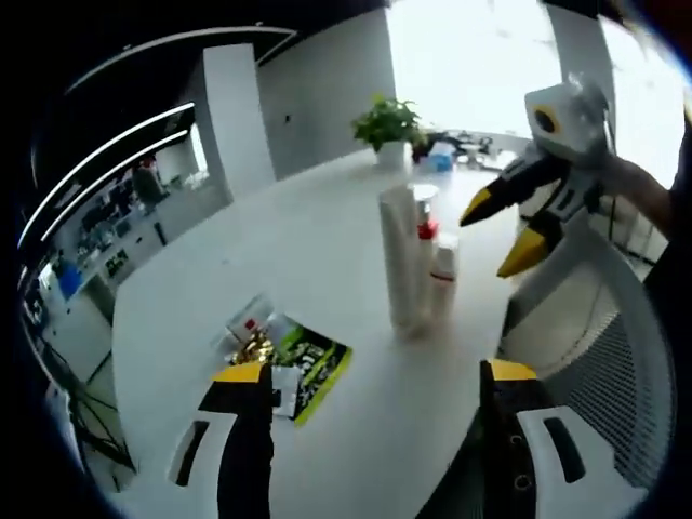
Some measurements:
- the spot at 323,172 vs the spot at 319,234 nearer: the spot at 319,234
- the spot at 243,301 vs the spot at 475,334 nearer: the spot at 475,334
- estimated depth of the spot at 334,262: 16.8 inches
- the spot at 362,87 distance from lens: 76.8 inches
